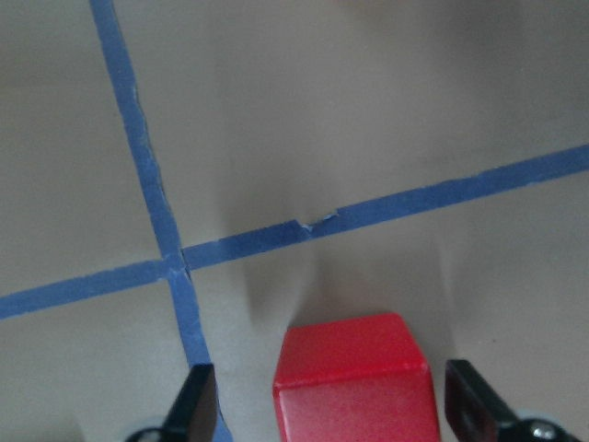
Query: Depth estimate for the spot at 98,217, please. Use a full sentence.
Result: In camera coordinates, the spot at 98,217 has a depth of 180 millimetres.
Query: Depth estimate for the spot at 347,96, please. Use a full sentence.
Result: In camera coordinates, the spot at 347,96 has a depth of 169 millimetres.
Query: Depth estimate for the spot at 483,64, please. Use a full sentence.
Result: In camera coordinates, the spot at 483,64 has a depth of 165 millimetres.
Query: Depth estimate for the spot at 63,266, please. Use a full sentence.
Result: In camera coordinates, the spot at 63,266 has a depth of 183 millimetres.
Query: Depth estimate for the spot at 167,34, please. Use a full sentence.
Result: In camera coordinates, the spot at 167,34 has a depth of 171 millimetres.
Query: Depth estimate for the spot at 280,114, please. Use a full sentence.
Result: In camera coordinates, the spot at 280,114 has a depth of 171 millimetres.
Query: how far is the spot at 347,96 from the spot at 98,217 in real life
Use a full sentence.
Result: The spot at 98,217 and the spot at 347,96 are 114 millimetres apart.
Query: What's the distance from my viewpoint to the spot at 43,154? Use a full sentence.
Result: From the viewpoint of this photo, the spot at 43,154 is 178 millimetres away.
